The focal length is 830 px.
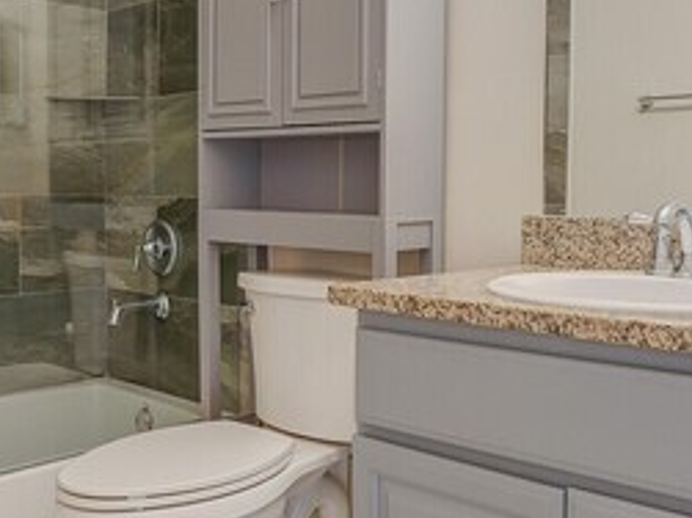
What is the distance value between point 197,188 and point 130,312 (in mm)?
490

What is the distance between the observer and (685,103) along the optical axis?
1477 millimetres

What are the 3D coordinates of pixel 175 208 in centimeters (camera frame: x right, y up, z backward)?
(-48, 15, -247)

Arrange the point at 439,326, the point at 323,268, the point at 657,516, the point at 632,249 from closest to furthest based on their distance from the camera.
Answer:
the point at 657,516
the point at 439,326
the point at 632,249
the point at 323,268

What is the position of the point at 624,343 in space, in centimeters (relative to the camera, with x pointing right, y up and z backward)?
(35, -10, -100)

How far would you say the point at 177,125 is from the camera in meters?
2.45

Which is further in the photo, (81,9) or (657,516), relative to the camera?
(81,9)

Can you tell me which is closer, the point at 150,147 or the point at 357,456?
the point at 357,456

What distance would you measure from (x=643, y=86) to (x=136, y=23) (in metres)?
1.60

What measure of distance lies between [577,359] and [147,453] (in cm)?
106

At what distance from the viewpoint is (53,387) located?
99.0 inches

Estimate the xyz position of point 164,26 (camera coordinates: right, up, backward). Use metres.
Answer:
(-0.52, 0.69, -2.48)

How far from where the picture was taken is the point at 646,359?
1000 millimetres

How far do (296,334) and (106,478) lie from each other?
1.67 ft

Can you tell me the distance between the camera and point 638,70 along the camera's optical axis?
155 centimetres

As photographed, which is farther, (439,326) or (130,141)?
(130,141)

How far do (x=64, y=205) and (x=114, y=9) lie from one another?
60 cm

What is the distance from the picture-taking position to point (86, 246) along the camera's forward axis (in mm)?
2606

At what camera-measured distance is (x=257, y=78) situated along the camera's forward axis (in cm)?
204

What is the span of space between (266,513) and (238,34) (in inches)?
44.4

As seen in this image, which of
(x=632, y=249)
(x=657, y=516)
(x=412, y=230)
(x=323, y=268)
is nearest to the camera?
(x=657, y=516)

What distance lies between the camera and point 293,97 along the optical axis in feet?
6.40

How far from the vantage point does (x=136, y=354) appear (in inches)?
102
